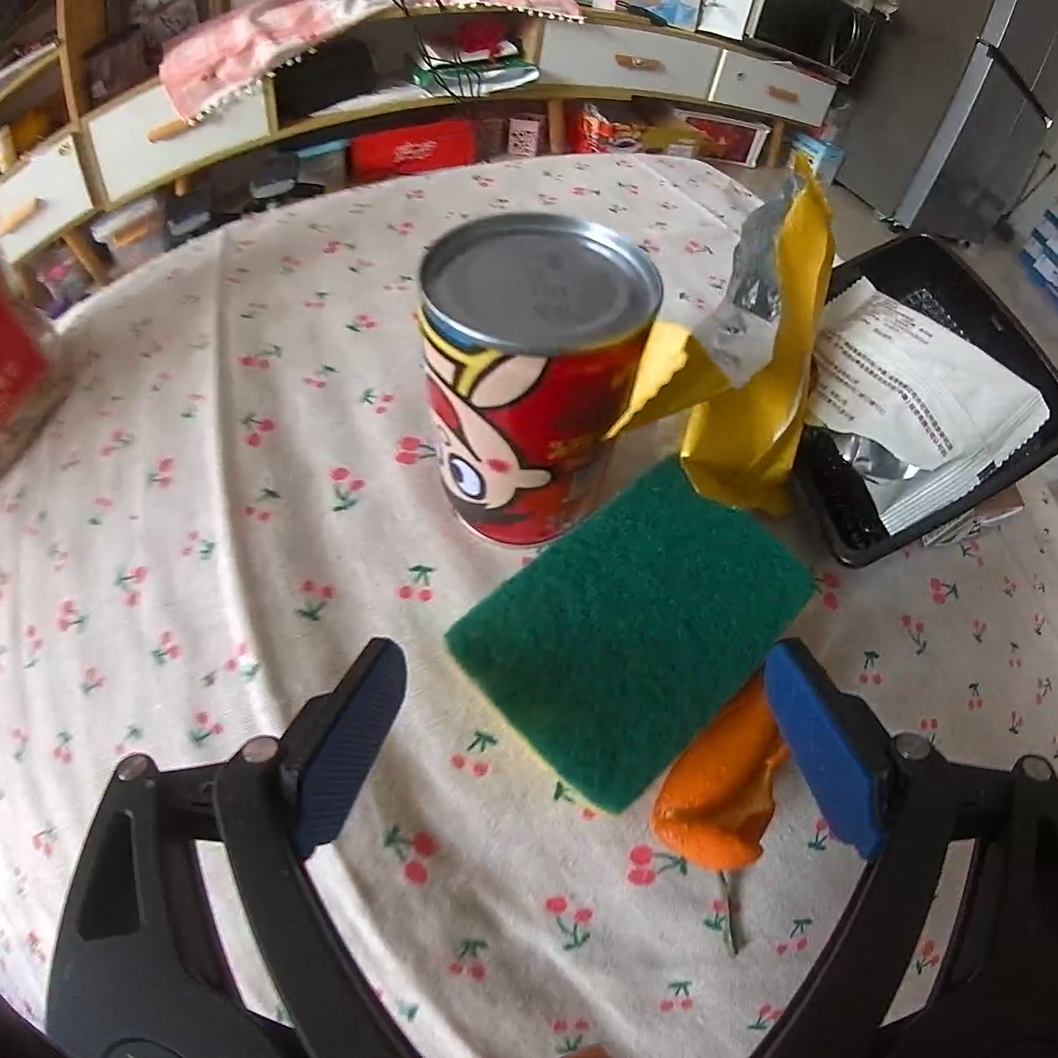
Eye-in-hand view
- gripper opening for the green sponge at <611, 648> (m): 0.057
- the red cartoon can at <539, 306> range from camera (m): 0.091
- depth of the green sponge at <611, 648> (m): 0.113
